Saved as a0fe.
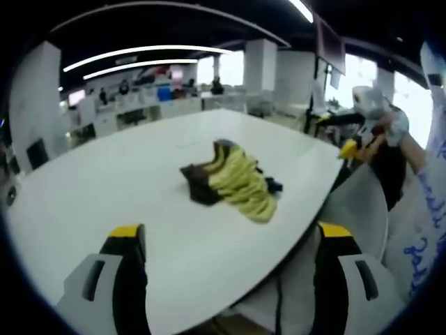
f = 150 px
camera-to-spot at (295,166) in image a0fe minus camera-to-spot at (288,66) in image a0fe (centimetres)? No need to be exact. -334cm
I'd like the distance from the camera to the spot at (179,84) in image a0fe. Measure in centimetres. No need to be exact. 453cm
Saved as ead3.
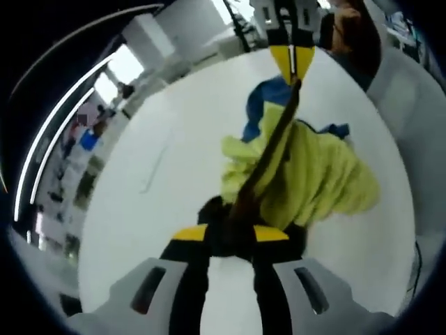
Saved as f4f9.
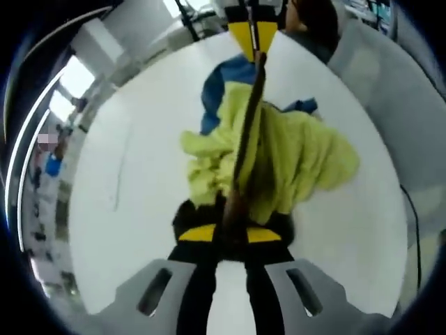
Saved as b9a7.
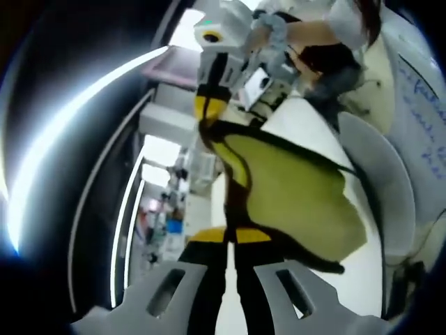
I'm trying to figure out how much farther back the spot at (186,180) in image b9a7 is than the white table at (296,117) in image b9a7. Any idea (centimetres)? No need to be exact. 235cm
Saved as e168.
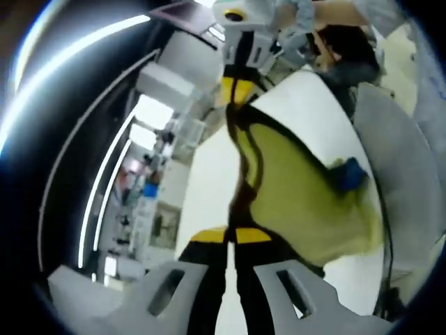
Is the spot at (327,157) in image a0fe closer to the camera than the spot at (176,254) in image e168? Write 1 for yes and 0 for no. 1
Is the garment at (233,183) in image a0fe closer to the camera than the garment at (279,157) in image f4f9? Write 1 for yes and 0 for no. 0
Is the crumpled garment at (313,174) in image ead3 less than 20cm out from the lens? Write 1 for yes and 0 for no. 1
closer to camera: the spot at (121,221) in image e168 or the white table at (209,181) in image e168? the white table at (209,181) in image e168
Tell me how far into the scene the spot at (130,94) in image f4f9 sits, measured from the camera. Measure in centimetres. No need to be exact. 52cm
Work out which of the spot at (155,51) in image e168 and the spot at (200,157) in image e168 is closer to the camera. the spot at (200,157) in image e168
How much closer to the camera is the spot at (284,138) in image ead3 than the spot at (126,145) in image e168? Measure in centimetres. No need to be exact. 493cm
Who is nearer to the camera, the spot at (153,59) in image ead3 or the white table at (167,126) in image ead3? the white table at (167,126) in image ead3
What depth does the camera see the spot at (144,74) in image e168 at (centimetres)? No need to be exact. 311cm
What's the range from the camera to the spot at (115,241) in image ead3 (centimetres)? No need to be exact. 30cm
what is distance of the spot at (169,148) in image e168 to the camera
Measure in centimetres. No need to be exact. 288cm
